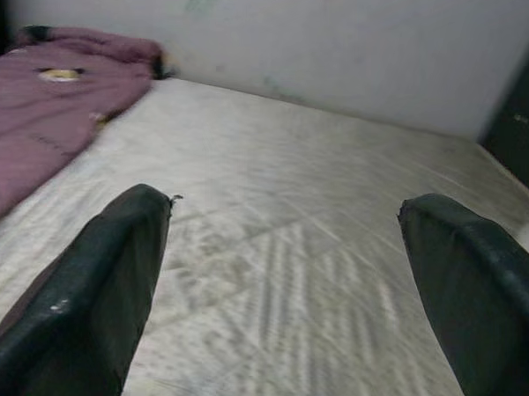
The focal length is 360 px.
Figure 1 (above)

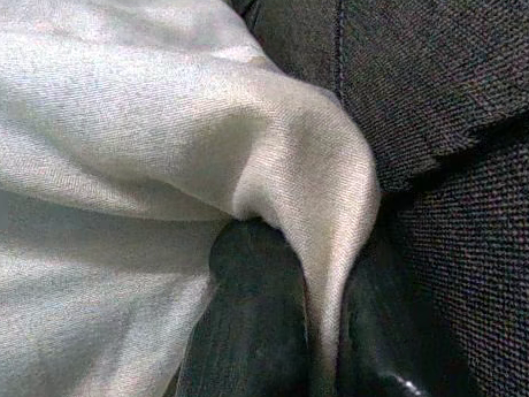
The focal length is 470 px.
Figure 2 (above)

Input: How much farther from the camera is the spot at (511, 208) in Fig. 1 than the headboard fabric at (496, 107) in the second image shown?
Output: 904 mm
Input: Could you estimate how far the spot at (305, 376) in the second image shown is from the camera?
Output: Approximately 59 mm
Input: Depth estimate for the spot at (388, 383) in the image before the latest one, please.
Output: Approximately 475 mm
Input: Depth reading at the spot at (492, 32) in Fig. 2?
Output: Approximately 67 mm
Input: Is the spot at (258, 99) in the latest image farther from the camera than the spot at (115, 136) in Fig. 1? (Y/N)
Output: N
